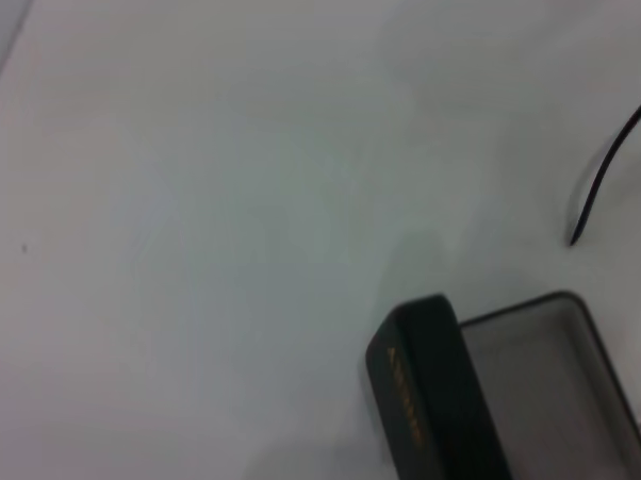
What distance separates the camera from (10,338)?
0.315 meters

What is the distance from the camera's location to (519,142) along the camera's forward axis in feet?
0.865

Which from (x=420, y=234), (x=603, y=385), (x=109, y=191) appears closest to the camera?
(x=603, y=385)

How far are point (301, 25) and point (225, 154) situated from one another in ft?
0.239

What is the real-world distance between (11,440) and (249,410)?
0.396 ft

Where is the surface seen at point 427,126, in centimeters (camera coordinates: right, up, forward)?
(4.5, 4.9, 27.8)

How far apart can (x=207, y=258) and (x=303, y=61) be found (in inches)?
4.08

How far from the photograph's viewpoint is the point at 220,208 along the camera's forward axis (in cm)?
29.9

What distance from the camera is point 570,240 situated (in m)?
0.246

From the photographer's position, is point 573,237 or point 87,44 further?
point 87,44

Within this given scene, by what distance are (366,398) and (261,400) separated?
0.045 meters

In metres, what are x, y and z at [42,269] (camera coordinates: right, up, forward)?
(-0.138, -0.015, 0.321)

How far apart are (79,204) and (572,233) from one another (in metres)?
0.230

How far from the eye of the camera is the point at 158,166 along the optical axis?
318 millimetres

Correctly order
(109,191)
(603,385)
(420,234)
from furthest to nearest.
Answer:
(109,191) > (420,234) > (603,385)

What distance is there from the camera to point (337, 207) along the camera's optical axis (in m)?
0.281

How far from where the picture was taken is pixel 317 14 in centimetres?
31.3

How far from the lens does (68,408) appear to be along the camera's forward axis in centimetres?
29.4

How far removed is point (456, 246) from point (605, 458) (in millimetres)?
91

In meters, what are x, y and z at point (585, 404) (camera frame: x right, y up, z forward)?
(0.091, -0.057, 0.225)

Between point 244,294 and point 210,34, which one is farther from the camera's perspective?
point 210,34

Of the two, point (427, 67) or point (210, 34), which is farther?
point (210, 34)

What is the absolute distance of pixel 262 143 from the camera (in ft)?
0.992
